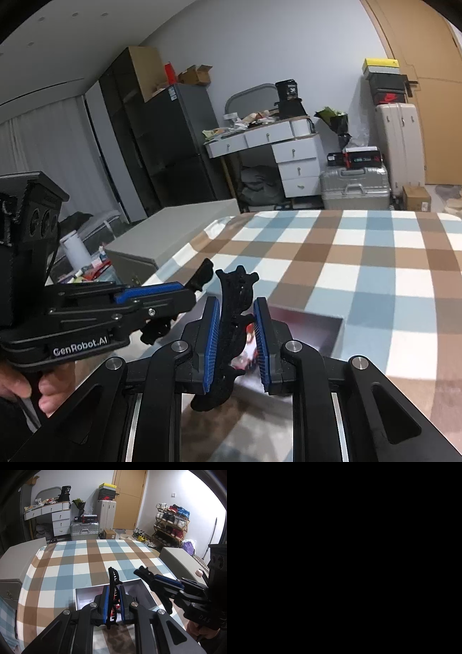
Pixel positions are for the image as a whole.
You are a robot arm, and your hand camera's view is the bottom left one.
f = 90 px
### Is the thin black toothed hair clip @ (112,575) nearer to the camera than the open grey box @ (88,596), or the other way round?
thin black toothed hair clip

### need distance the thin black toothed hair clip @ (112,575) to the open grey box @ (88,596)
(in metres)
0.129

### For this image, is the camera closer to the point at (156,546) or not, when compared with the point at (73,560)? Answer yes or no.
no

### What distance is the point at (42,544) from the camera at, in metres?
0.381

